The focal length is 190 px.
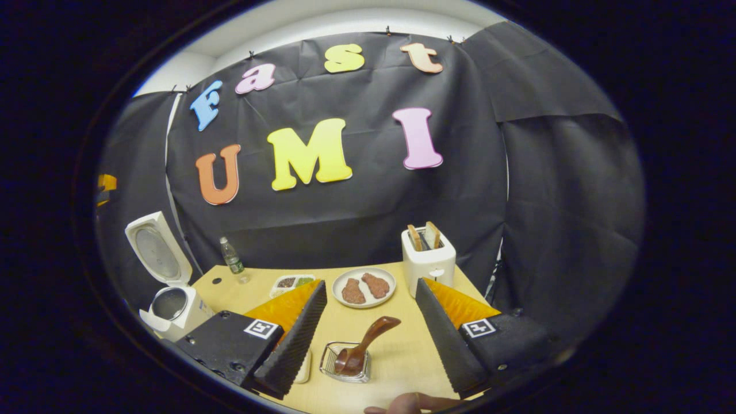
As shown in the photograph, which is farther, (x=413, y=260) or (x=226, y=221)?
(x=226, y=221)

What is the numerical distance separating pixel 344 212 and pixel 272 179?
36.1 centimetres

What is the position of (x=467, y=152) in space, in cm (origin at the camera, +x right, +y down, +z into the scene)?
(43.6, -29.6, 70.8)

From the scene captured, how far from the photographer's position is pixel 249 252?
75.7 centimetres

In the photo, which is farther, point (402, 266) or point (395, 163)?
point (395, 163)

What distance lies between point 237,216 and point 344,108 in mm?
753

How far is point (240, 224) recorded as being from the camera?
73.0 centimetres

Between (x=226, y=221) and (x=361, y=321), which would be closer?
(x=361, y=321)

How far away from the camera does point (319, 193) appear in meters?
0.733

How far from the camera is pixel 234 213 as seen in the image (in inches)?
28.25

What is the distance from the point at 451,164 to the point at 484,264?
0.619 metres

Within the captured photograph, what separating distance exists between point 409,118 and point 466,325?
80.8 centimetres

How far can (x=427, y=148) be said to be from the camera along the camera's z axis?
70.3 cm

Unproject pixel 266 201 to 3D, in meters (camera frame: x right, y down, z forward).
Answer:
(-0.460, -0.047, 0.727)

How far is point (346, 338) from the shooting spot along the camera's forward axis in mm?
337

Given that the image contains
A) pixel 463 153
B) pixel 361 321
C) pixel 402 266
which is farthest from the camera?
pixel 463 153

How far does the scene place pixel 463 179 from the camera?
28.71 inches

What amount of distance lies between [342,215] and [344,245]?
144mm

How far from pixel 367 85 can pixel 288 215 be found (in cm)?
75.5

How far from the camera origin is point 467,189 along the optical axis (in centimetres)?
73.7

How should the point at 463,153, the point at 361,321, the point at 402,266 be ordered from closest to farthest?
the point at 361,321 < the point at 402,266 < the point at 463,153

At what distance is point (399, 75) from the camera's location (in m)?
0.646

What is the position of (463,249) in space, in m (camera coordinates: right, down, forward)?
(0.446, 0.212, 0.792)
